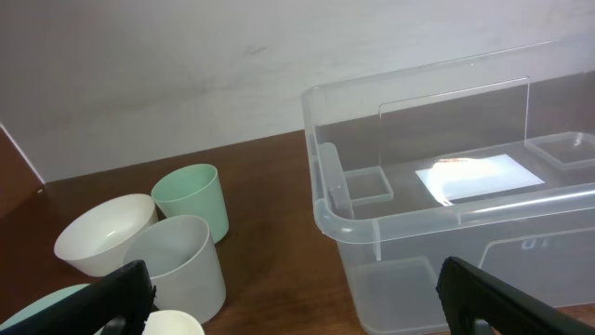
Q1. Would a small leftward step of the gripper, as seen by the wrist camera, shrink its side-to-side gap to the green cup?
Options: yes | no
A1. yes

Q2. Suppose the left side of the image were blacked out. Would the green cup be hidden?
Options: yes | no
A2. yes

